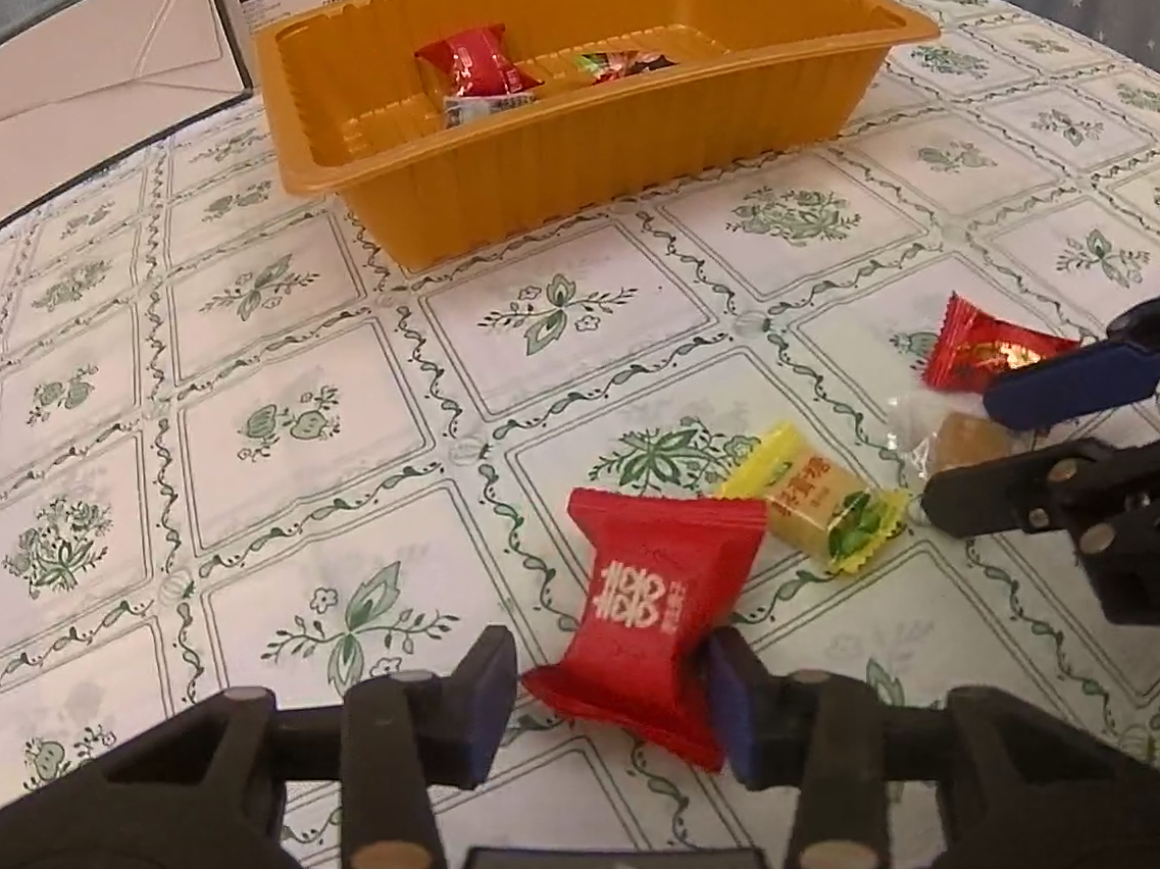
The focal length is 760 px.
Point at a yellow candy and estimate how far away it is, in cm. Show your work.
Location: (817, 504)
Endpoints: (786, 543), (842, 466)
Size in pixels = √((842 − 786)² + (543 − 466)²) = 95 px
Real size ≈ 2.5 cm
Distance from the camera = focal length × real size ÷ size in pixels = 760 × 2.5 ÷ 95 = 20.0 cm
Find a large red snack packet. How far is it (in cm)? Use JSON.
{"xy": [653, 606], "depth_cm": 15.1}
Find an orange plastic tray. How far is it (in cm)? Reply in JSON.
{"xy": [537, 161], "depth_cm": 25.3}
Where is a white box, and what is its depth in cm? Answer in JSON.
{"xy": [55, 121], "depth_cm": 36.7}
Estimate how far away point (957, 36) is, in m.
0.40
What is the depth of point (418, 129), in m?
0.35
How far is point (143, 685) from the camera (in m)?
0.18
